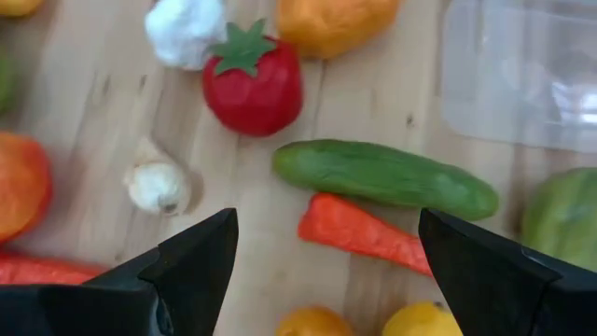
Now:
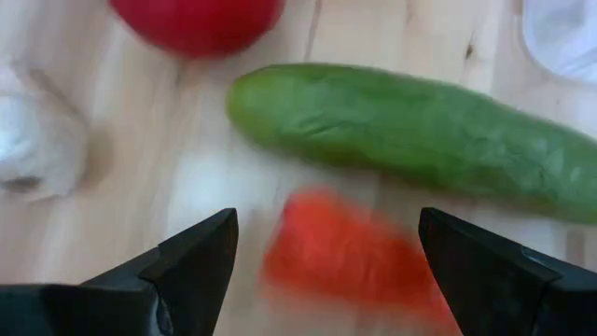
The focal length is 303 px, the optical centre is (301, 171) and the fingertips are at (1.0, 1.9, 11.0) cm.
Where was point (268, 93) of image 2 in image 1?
[296, 158]
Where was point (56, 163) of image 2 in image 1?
[183, 196]
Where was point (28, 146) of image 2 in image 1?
[176, 187]
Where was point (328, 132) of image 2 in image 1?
[329, 177]
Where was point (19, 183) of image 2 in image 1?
[168, 207]
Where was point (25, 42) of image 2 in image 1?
[151, 123]
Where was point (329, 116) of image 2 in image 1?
[329, 169]
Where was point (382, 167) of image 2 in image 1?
[358, 194]
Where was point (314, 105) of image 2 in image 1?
[321, 164]
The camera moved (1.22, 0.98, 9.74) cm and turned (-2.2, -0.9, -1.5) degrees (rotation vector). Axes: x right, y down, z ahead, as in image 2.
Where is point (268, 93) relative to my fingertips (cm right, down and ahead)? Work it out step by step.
Same point in image 1: (296, 158)
Lens distortion: small
Corrected for the turn = (296, 158) rotated by (2.2, 0.9, 1.5) degrees = (301, 146)
Parallax in y = 146 - 93 = 53 px
Pixels from centre = 146 - 171 = -25 px
Depth = (focal length * move down - pixels from centre * move ahead) / parallax = (303 * 0.98 - (-25) * 9.74) / 53 = (296.94 - (-243.5)) / 53 = 540.44 / 53 = 10.2 cm
Right of the camera = (x - centre x) * depth / focal length = (268 - 301) * 10.2 / 303 = -1.1 cm
Down from the camera = (y - centre y) * depth / focal length = (93 - 171) * 10.2 / 303 = -2.6 cm
Offset = (right, down, depth) - fingertips = (-1.1, -2.6, 10.2) - (1.0, 1.9, 11.0) = (-2.1, -4.5, -0.8) cm
Would closing now pinch that exact spot? no
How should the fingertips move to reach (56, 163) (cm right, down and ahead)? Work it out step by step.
Same point in image 1: (183, 196)
Lens distortion: small
Corrected for the turn = (183, 196) rotated by (2.2, 0.9, 1.5) degrees = (188, 181)
Parallax in x = 188 - 56 = 132 px
Pixels from centre = 188 - 301 = -113 px
Depth = (focal length * move right - pixels from centre * move ahead) / parallax = (303 * 1.22 - (-113) * 9.74) / 132 = (369.66 - (-1100.62)) / 132 = 1470.28 / 132 = 11.1 cm
Right of the camera = (x - centre x) * depth / focal length = (56 - 301) * 11.1 / 303 = -9.0 cm
Down from the camera = (y - centre y) * depth / focal length = (163 - 171) * 11.1 / 303 = -0.3 cm
Offset = (right, down, depth) - fingertips = (-9.0, -0.3, 11.1) - (1.0, 1.9, 11.0) = (-10.0, -2.2, 0.1) cm
Would closing now pinch that exact spot? no
